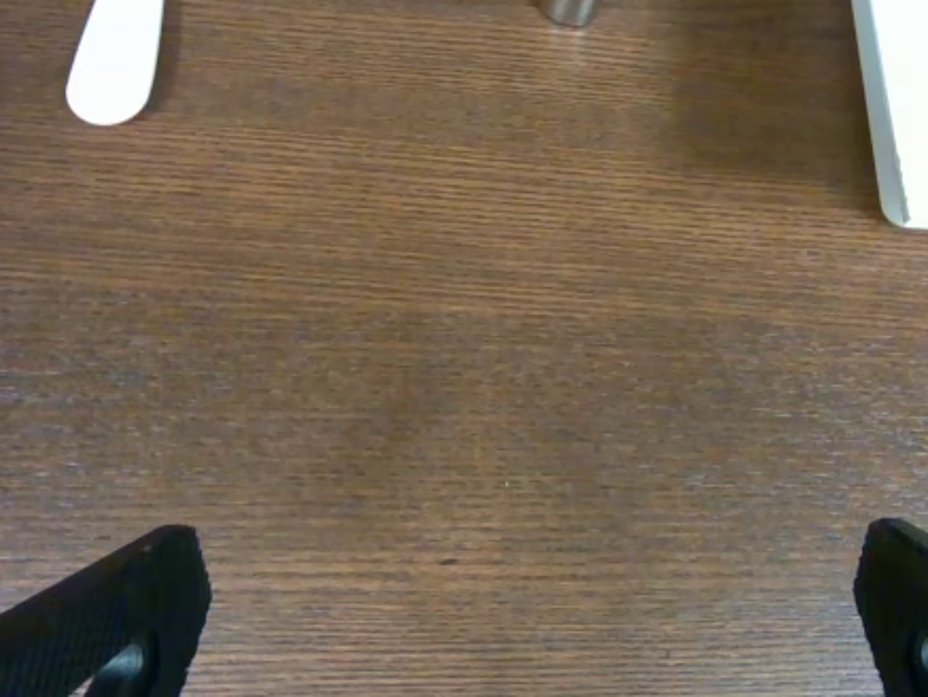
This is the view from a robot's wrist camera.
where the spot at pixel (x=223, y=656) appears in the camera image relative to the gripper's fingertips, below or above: below
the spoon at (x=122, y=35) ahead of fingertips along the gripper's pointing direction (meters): 0.143
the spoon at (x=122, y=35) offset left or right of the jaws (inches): left: 4.7
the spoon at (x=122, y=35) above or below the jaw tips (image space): above
